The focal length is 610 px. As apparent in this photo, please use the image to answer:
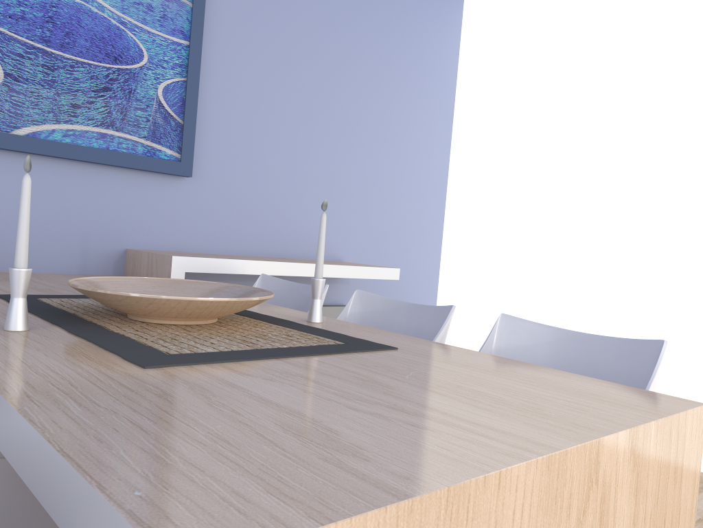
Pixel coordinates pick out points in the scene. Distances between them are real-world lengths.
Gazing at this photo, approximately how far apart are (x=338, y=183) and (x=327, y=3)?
99 cm

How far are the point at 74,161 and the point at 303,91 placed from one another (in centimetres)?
127

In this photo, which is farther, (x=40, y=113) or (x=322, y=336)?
(x=40, y=113)

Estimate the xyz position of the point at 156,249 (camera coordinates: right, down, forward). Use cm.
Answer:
(-90, -7, 282)

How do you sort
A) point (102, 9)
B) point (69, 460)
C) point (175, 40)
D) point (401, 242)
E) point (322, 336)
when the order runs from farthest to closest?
point (401, 242)
point (175, 40)
point (102, 9)
point (322, 336)
point (69, 460)

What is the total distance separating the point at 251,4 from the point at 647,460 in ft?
9.27

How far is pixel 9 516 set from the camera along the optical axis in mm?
882

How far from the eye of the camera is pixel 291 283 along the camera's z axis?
2.48 metres

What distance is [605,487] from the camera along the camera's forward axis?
82 cm

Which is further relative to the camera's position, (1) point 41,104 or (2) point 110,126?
(2) point 110,126

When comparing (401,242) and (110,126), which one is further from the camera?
(401,242)

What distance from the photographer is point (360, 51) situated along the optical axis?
3551 millimetres

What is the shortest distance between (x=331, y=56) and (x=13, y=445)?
3.04 metres

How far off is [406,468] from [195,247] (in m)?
2.47

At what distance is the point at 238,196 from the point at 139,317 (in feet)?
5.64

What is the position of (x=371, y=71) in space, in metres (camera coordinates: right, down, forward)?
(0.12, -1.15, 3.62)

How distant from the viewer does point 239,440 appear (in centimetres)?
67

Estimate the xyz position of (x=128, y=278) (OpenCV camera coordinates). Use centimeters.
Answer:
(-62, 4, 169)

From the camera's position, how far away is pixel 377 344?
54.7 inches

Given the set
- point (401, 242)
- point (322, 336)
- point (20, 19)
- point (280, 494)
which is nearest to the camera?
point (280, 494)

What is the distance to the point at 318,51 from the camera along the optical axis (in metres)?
3.35

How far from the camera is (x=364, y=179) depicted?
365 centimetres

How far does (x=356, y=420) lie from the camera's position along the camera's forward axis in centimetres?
79
